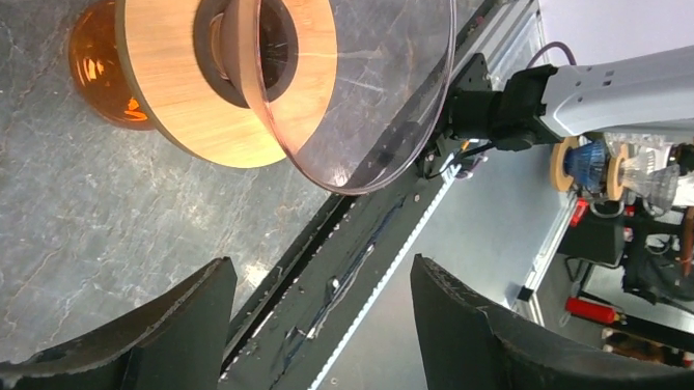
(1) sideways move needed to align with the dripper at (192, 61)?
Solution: left 2.2 inches
